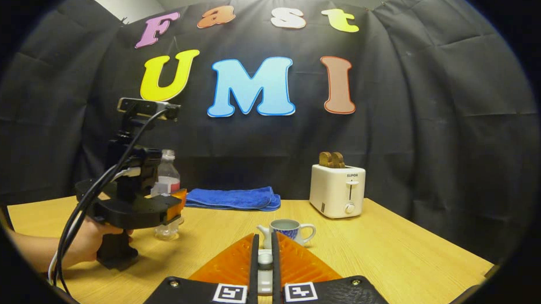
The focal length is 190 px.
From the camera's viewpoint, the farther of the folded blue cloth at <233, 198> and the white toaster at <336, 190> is the folded blue cloth.
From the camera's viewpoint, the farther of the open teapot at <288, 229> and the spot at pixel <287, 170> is the spot at pixel <287, 170>.
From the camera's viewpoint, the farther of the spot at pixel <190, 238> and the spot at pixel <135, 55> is the spot at pixel <135, 55>.
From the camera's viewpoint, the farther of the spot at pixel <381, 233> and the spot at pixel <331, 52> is the spot at pixel <331, 52>.
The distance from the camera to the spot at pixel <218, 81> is 71.9 centimetres.
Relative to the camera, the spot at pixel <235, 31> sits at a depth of 74.4 centimetres.
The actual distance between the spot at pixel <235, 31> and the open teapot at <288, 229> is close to 98.6 centimetres.
